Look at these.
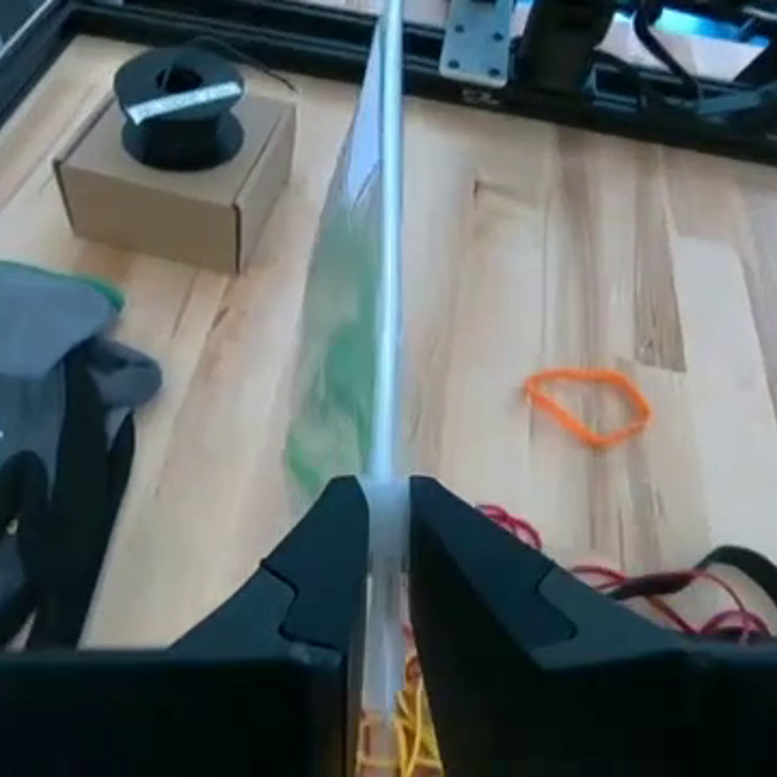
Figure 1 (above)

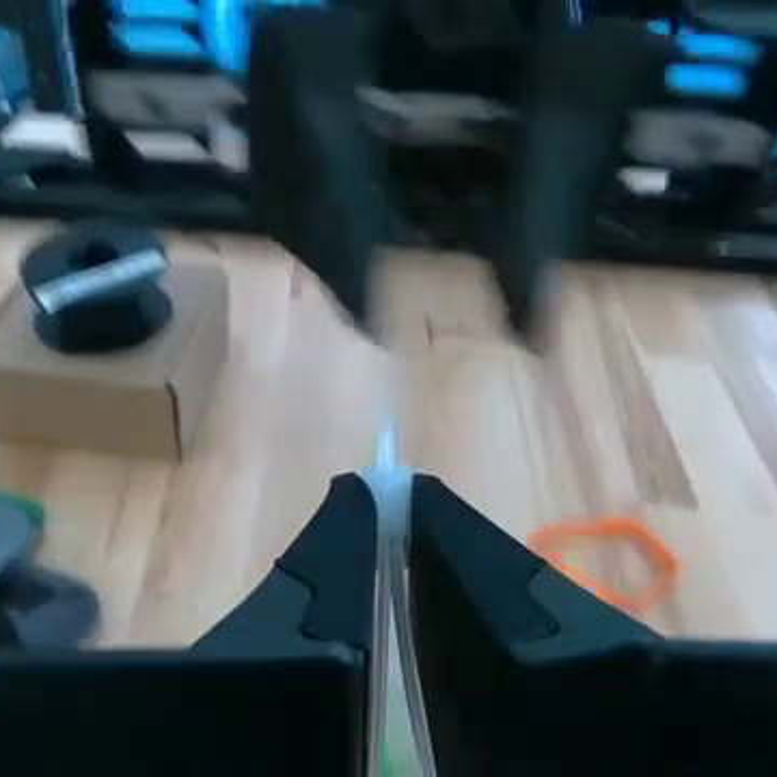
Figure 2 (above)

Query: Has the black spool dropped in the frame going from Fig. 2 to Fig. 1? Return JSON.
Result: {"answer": "no"}
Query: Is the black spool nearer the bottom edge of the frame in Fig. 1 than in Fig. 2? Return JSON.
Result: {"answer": "no"}
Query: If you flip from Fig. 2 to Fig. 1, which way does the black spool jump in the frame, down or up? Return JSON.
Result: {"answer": "up"}
